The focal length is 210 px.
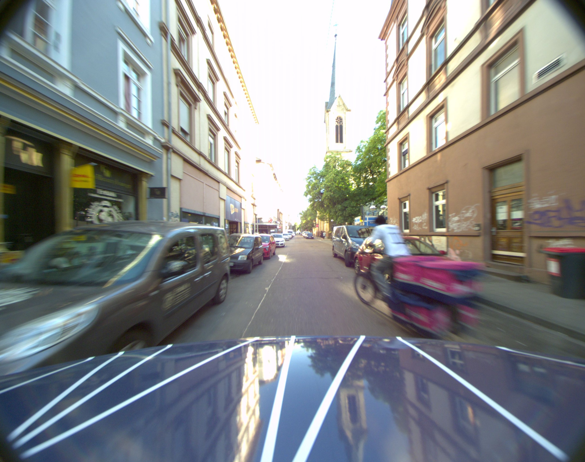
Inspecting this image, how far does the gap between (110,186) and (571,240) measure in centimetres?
1205

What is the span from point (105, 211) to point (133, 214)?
1278 mm

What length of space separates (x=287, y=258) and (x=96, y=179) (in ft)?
32.1

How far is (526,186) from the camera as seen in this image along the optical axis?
567 centimetres

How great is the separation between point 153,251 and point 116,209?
648 cm

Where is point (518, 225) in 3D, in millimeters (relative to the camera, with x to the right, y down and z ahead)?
(7541, -275, 6886)

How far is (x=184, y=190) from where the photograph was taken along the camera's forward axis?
9.65 metres

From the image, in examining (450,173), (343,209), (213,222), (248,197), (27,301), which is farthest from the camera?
(343,209)

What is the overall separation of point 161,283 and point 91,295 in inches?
26.2

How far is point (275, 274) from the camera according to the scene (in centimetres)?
834

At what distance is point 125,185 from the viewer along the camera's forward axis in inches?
264

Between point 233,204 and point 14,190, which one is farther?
point 233,204

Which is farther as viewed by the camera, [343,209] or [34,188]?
[343,209]

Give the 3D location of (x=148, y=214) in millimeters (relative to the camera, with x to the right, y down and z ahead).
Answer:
(-5197, -674, 7368)

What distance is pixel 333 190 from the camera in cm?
2395

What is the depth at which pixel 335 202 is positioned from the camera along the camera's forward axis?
27.7 metres

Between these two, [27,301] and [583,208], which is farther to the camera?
[583,208]

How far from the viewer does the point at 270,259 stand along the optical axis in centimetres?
1262

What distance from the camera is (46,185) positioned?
4588 mm

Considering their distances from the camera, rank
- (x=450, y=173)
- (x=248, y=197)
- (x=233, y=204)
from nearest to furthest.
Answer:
(x=450, y=173) < (x=233, y=204) < (x=248, y=197)

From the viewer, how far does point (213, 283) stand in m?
4.14

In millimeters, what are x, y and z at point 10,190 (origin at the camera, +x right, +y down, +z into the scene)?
(-5975, -914, 4336)

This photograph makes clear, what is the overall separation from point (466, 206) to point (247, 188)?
61.9 feet
